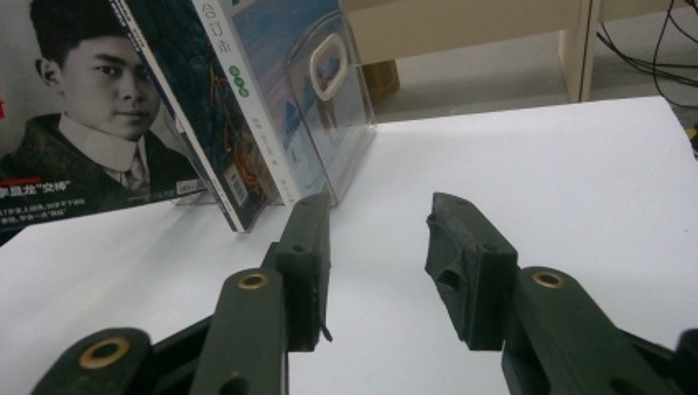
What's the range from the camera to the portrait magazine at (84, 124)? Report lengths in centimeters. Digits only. 33.7
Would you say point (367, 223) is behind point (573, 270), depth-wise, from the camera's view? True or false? true
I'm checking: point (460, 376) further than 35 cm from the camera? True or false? false
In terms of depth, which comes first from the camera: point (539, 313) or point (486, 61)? point (539, 313)
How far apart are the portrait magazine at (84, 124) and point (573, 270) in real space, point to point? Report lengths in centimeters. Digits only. 42.7
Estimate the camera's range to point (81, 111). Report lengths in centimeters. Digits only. 33.2
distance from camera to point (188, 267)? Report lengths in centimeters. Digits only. 34.9
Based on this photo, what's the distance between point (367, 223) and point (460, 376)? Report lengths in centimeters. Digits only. 15.0
